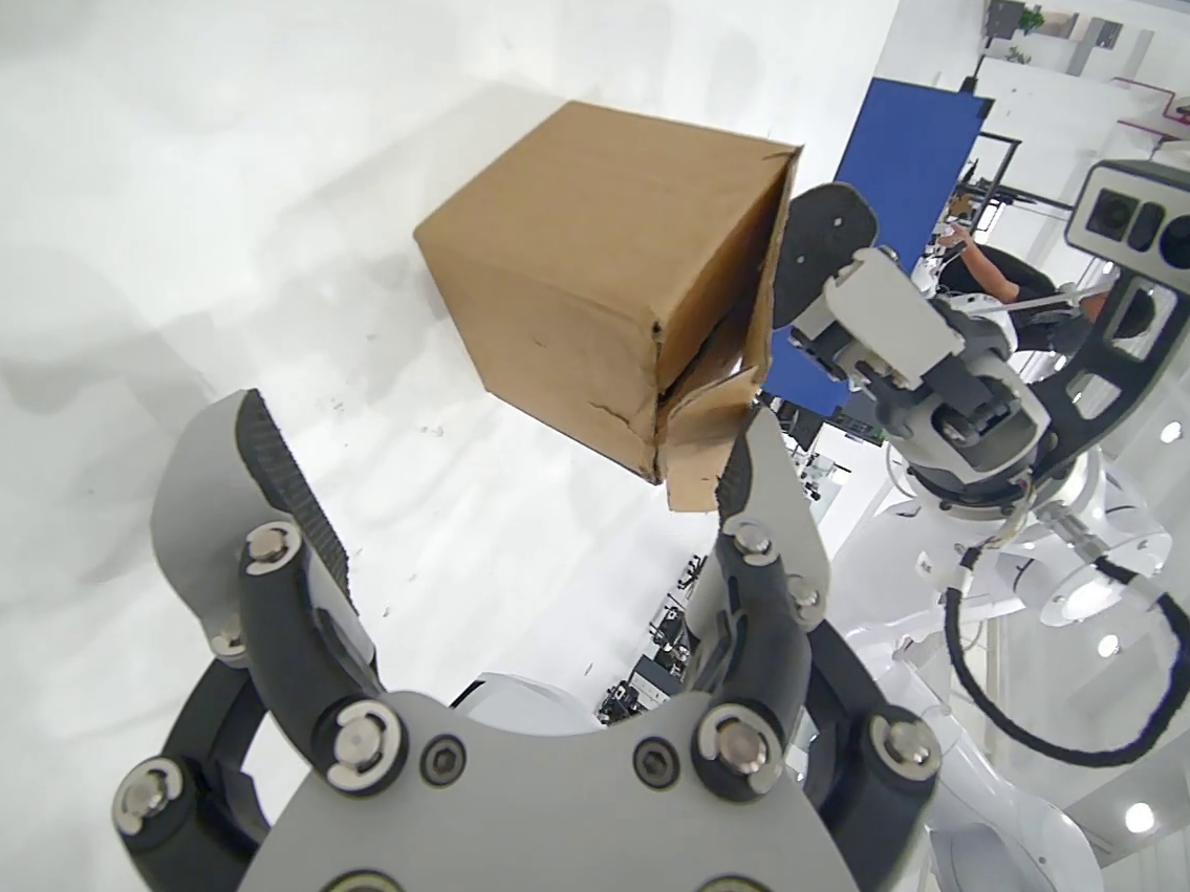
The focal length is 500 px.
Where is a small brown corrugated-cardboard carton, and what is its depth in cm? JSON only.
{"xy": [605, 266], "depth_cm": 12.2}
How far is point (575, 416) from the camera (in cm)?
16.9
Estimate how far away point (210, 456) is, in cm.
8.7
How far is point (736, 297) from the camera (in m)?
0.148
